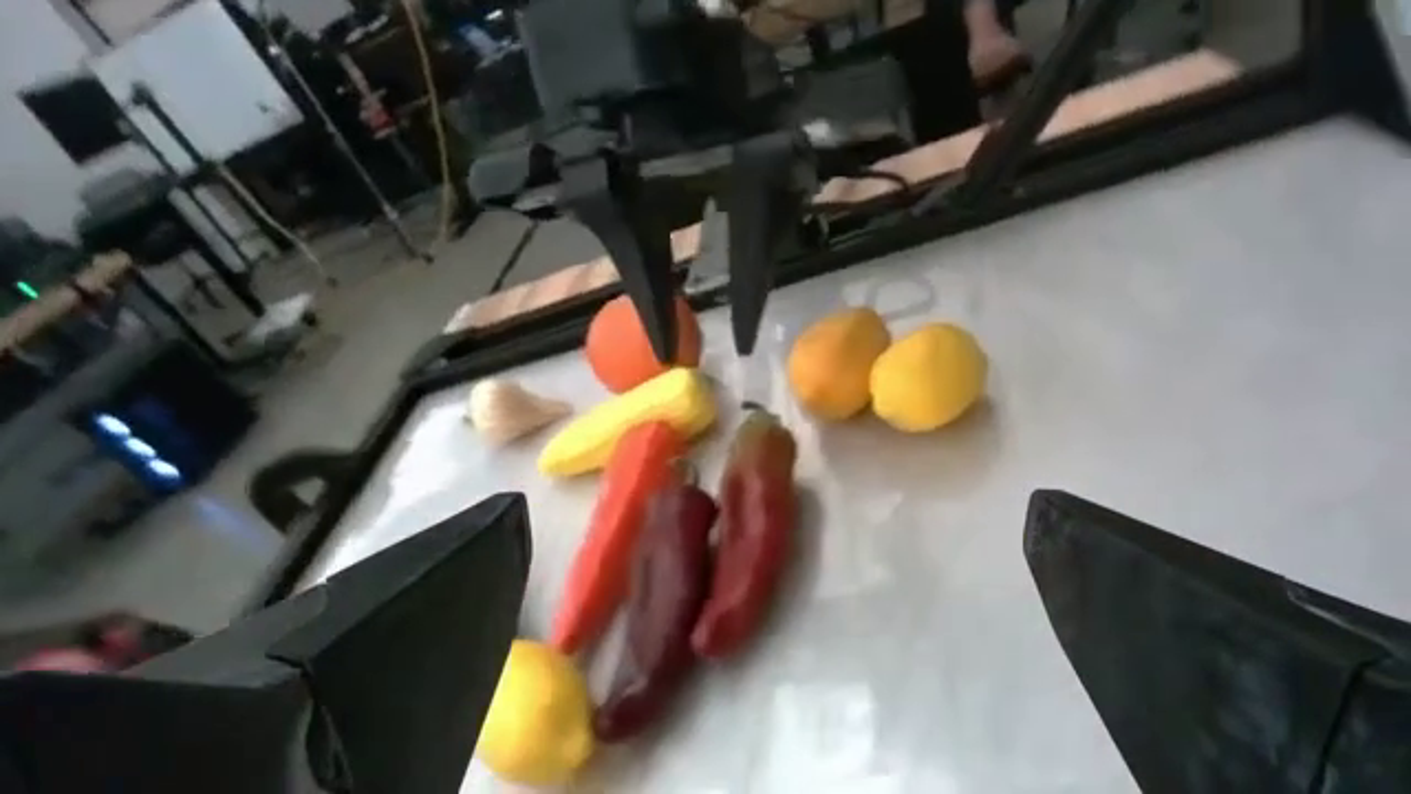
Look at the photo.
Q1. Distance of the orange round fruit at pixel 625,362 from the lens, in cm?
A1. 45.6 centimetres

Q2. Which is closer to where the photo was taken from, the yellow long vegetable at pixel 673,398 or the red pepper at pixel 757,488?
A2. the red pepper

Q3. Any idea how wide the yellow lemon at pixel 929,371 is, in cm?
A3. 5.9 centimetres

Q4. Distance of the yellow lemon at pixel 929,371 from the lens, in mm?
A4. 340 millimetres

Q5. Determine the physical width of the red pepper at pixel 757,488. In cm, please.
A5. 3.2 centimetres

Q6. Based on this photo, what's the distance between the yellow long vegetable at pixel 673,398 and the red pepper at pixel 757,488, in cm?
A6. 10.7 centimetres

